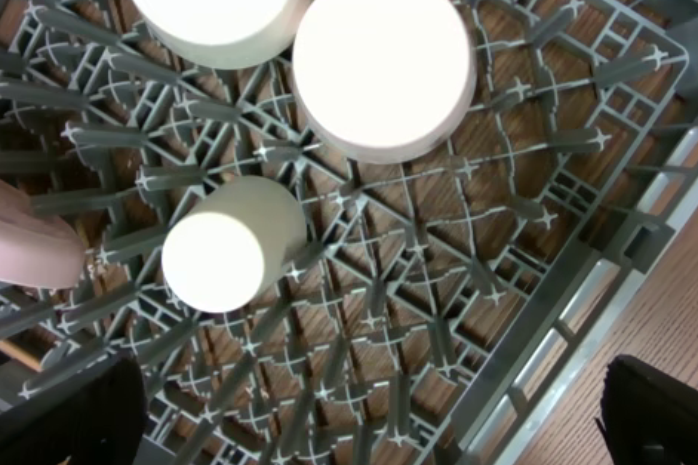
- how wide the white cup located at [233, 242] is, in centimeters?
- Around 5.9 cm.
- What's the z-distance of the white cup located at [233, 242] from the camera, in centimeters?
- Around 25.7 cm.
